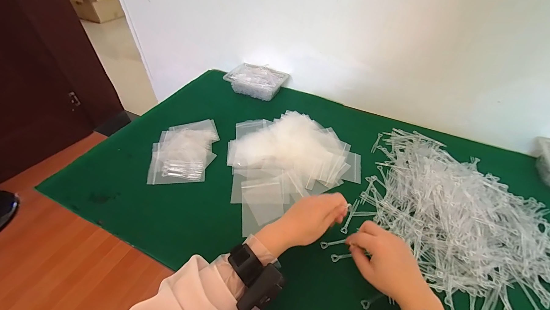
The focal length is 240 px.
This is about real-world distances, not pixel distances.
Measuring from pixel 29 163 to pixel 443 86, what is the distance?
2.288m

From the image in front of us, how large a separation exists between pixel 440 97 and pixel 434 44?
12.9 centimetres

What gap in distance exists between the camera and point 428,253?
1.374 feet

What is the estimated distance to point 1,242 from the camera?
1158mm

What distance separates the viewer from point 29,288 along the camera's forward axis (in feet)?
3.446

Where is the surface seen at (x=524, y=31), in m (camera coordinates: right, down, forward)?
(0.537, -0.266, 0.514)

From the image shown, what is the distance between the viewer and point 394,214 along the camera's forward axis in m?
0.469

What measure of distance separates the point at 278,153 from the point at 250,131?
109 mm

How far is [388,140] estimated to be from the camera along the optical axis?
2.040 feet

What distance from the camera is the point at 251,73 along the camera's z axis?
0.752m

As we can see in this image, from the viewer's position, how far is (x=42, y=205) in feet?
4.308

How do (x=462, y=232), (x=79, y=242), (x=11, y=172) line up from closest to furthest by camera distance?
(x=462, y=232) → (x=79, y=242) → (x=11, y=172)

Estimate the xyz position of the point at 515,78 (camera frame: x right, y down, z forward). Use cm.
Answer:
(55.1, -17.5, 54.6)

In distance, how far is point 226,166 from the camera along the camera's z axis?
54.8 centimetres

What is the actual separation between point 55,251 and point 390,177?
154.2 cm

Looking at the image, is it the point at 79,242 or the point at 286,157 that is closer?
the point at 286,157

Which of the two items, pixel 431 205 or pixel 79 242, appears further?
pixel 79 242

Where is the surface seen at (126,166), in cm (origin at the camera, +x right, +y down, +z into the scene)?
(-34.1, 2.7, 54.7)

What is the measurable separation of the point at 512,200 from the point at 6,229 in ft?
6.466

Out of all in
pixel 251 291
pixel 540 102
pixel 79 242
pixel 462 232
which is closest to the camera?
pixel 251 291

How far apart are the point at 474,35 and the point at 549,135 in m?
0.298

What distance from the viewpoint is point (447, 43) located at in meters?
0.570

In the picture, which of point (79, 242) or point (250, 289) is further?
point (79, 242)
